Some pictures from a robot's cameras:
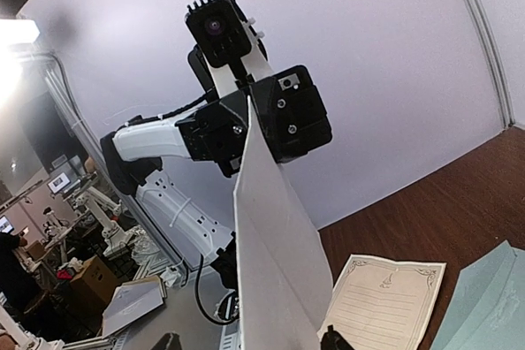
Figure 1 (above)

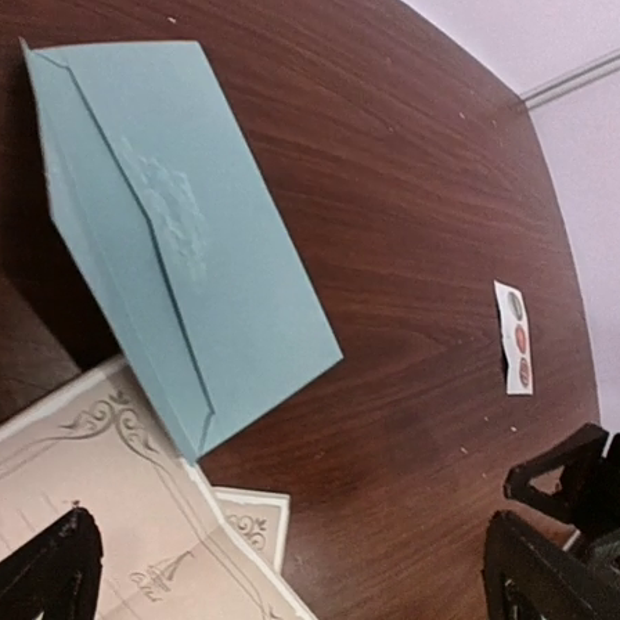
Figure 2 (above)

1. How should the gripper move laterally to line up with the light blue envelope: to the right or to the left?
left
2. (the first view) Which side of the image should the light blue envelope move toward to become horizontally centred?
left
